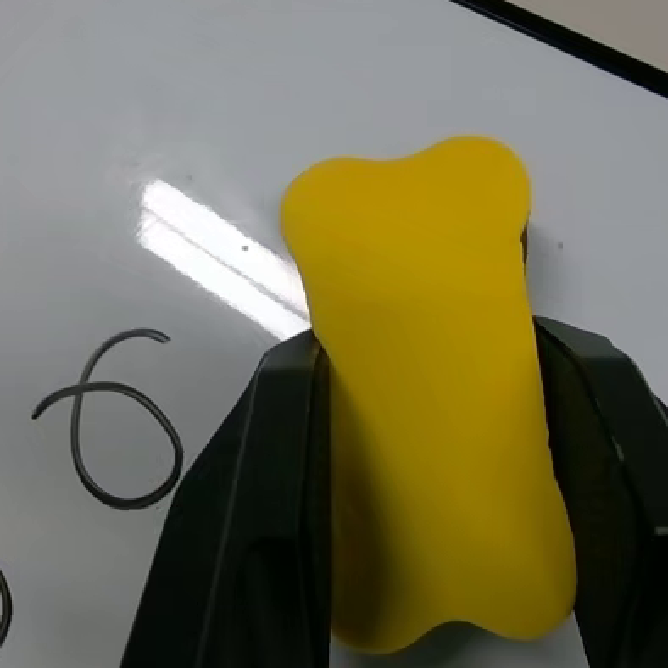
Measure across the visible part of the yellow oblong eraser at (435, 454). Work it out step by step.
Actual size ≈ 6.3 cm
Endpoints: (400, 160), (456, 620)
Apparent size = √((456 − 400)² + (620 − 160)²) = 463 px
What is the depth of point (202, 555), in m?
0.061
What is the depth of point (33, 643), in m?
0.103
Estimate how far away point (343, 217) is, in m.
0.096
